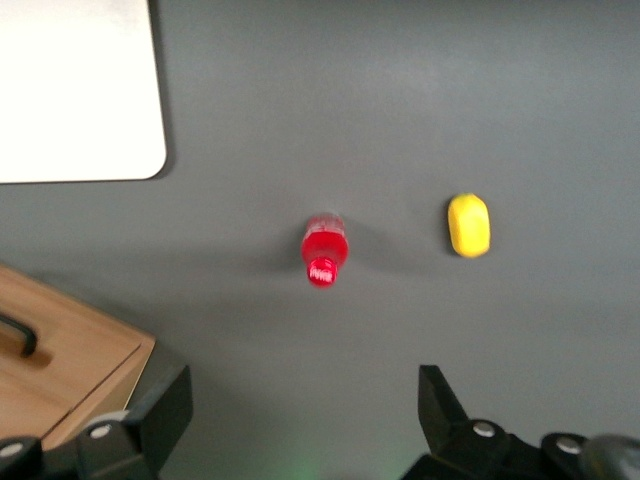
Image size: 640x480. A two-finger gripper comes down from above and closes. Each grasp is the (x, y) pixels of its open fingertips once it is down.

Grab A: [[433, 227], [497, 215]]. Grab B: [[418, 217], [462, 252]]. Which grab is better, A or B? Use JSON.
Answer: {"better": "A", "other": "finger_hits_object"}

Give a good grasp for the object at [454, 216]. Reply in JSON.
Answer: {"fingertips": [[434, 230], [496, 220]]}

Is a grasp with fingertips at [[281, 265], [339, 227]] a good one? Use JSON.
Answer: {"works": false, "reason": "slips"}

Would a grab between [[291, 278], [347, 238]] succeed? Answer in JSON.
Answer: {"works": true}

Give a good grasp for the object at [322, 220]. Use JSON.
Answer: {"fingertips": [[291, 280], [355, 249]]}

